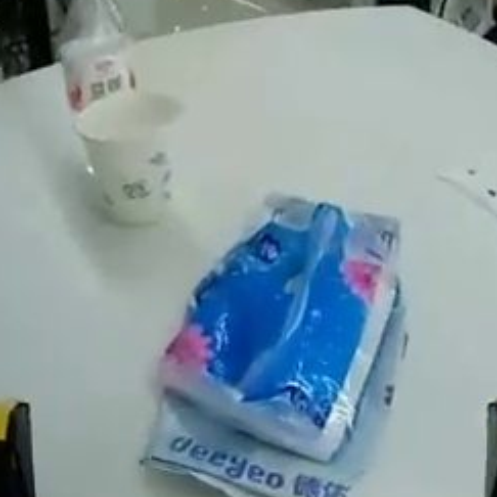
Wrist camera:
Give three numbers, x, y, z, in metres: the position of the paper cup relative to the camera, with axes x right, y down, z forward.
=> (-0.089, -0.062, 0.271)
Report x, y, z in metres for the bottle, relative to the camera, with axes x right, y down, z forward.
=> (-0.121, -0.130, 0.283)
